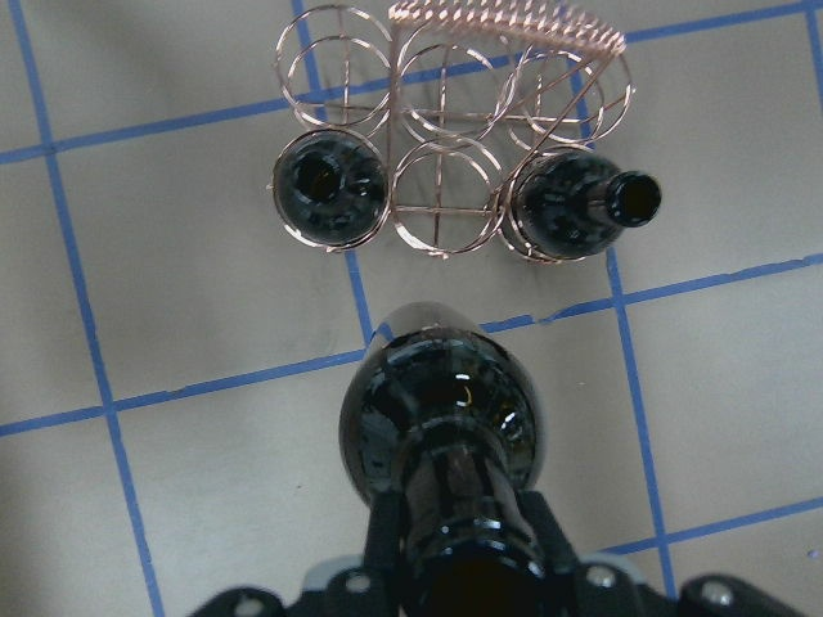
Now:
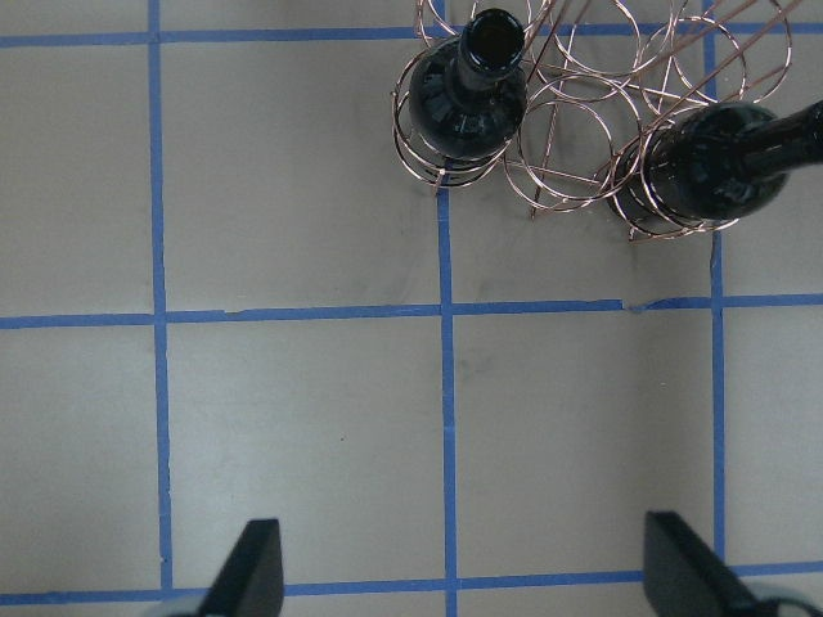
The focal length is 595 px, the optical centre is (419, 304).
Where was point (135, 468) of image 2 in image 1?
[115, 547]
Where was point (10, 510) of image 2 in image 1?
[10, 605]
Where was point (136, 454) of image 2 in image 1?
[113, 534]
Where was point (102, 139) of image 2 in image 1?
[20, 253]
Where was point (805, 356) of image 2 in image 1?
[708, 335]
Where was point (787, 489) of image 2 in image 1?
[710, 456]
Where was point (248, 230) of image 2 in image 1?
[175, 313]
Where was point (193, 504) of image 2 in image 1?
[174, 569]
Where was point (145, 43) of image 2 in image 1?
[42, 155]
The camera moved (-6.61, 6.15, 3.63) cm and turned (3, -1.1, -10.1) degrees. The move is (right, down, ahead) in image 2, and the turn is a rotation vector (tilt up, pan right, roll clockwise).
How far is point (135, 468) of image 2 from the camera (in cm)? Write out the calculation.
In image 1: (115, 547)
Lens distortion: small
Without the rotation = (115, 547) rotated by (-3, 1.1, 10.1) degrees = (82, 524)
Shift in y = 524 - 468 = 56 px
Pixels from centre = 524 - 304 = 220 px
Depth = (focal length * move down - pixels from centre * move ahead) / shift = (595 * 6.15 - 220 * 3.63) / 56 = (3659.25 - 798.6) / 56 = 2860.65 / 56 = 51.1 cm
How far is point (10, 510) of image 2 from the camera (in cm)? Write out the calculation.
In image 1: (10, 605)
Lens distortion: small
Without the rotation = (10, 605) rotated by (-3, 1.1, 10.1) degrees = (-33, 563)
Shift in y = 563 - 510 = 53 px
Pixels from centre = 563 - 304 = 259 px
Depth = (focal length * move down - pixels from centre * move ahead) / shift = (595 * 6.15 - 259 * 3.63) / 53 = (3659.25 - 940.17) / 53 = 2719.08 / 53 = 51.3 cm
